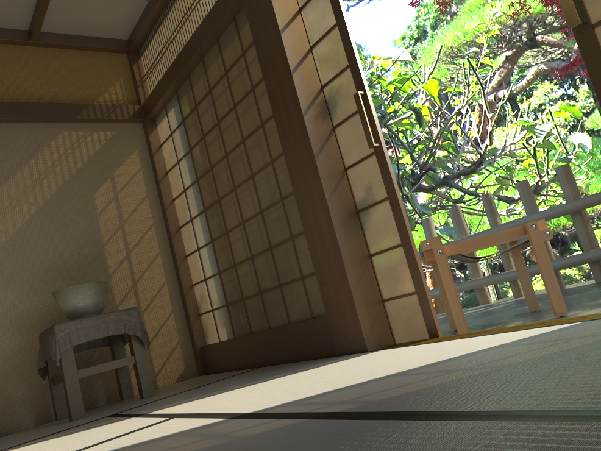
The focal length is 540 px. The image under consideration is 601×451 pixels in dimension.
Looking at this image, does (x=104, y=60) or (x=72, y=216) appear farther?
(x=104, y=60)

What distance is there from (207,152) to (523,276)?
2391 mm

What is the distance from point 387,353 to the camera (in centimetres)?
241

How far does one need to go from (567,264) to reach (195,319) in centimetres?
317

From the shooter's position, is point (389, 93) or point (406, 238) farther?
point (389, 93)

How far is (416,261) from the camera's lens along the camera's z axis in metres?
2.67

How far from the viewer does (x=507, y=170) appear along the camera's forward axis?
8.13 meters

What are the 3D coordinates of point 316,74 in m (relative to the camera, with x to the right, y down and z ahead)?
(0.09, -0.86, 3.08)

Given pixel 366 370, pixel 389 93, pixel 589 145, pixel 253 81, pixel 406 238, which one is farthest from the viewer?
pixel 389 93

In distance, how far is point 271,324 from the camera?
360 centimetres

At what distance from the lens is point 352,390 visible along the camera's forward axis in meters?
1.65

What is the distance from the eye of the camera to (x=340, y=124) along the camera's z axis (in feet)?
9.84

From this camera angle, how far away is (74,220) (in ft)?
13.7

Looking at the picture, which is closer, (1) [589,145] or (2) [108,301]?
(2) [108,301]

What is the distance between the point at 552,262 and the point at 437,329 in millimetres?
2604

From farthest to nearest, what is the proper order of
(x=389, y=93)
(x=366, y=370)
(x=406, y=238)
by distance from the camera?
(x=389, y=93) → (x=406, y=238) → (x=366, y=370)

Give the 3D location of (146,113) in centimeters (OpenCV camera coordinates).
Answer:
(-133, -96, 466)

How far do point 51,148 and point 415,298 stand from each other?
3.12 meters

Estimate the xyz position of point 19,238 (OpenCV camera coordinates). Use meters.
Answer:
(-2.04, 0.10, 3.94)

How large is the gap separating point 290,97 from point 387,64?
651 cm

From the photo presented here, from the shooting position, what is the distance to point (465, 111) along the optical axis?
8.44 meters

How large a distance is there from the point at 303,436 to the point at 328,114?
2139 millimetres

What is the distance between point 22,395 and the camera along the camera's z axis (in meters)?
3.68
